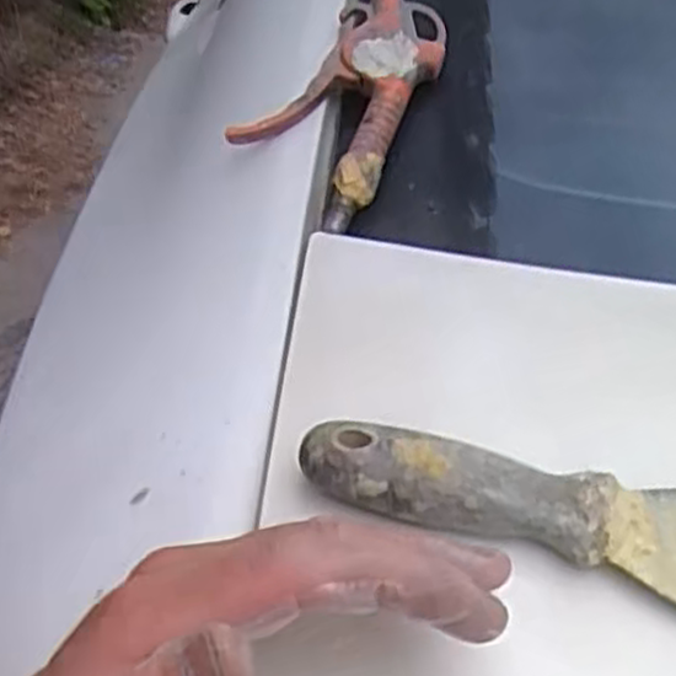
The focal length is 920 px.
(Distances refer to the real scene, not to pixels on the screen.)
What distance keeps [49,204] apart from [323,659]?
2.42 metres

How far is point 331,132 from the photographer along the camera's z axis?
52.0cm

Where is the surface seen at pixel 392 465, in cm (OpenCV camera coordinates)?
(1.9, 4.4, 31.9)

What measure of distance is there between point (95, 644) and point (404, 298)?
24.5 centimetres

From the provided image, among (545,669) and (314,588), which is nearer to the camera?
(314,588)

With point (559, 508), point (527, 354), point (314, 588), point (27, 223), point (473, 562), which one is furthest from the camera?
point (27, 223)

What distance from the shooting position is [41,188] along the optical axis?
2628 mm

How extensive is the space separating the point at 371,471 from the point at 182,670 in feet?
0.41

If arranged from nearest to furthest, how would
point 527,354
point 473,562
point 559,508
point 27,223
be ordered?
point 473,562
point 559,508
point 527,354
point 27,223

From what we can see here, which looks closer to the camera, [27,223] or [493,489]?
[493,489]

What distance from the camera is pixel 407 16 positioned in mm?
534

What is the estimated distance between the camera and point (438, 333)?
436 millimetres

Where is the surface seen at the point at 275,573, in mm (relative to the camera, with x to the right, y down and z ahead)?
(-15, 57, 227)

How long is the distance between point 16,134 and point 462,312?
262.1cm

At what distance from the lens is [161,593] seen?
0.24 m

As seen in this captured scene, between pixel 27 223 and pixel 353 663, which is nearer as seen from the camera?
pixel 353 663

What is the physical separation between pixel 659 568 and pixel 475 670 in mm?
69

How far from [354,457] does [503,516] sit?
0.177 ft

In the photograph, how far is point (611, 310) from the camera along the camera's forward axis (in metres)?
0.42

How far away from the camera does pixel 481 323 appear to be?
0.43 meters

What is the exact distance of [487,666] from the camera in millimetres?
279

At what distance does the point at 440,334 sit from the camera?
43.6cm

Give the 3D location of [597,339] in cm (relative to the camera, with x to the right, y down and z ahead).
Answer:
(11.8, 0.1, 41.8)
